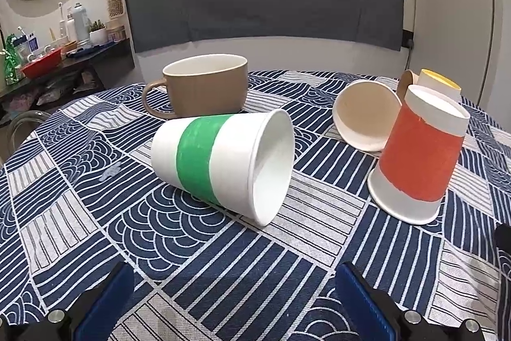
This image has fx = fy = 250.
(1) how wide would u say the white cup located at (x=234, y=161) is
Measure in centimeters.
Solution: About 6 cm
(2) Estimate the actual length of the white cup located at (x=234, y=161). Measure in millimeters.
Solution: About 105 mm
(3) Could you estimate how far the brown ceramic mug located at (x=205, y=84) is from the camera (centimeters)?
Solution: About 24 cm
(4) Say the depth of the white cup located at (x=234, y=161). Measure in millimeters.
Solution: About 136 mm
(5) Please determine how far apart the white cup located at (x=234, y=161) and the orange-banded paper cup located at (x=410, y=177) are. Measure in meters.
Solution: About 0.13 m
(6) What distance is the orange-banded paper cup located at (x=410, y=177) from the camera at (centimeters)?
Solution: About 15 cm
